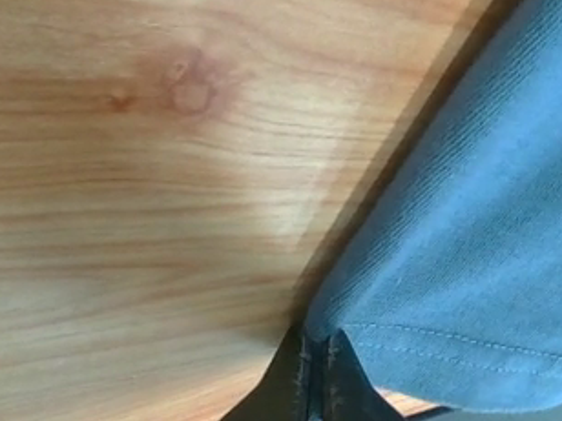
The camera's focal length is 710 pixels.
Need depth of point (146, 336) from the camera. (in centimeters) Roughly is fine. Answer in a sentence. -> That's 12 centimeters.
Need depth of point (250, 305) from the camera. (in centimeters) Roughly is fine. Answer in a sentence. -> That's 13 centimeters.
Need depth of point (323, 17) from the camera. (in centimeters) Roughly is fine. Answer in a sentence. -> That's 9 centimeters.
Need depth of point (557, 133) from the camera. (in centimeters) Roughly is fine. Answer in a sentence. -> That's 13 centimeters.
